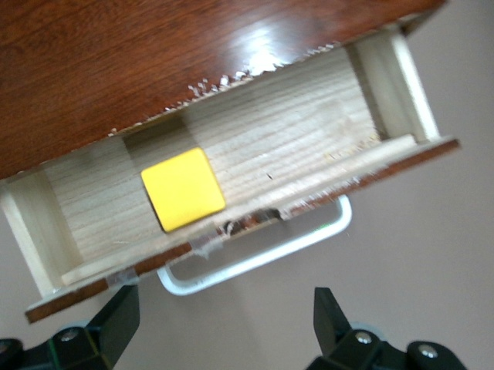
How far from the camera would you say the handle is in millimetres?
307 mm
At what distance from the camera does the block appear in millimetres?
223 mm
What's the actual width across the block in millimetres?
50 mm
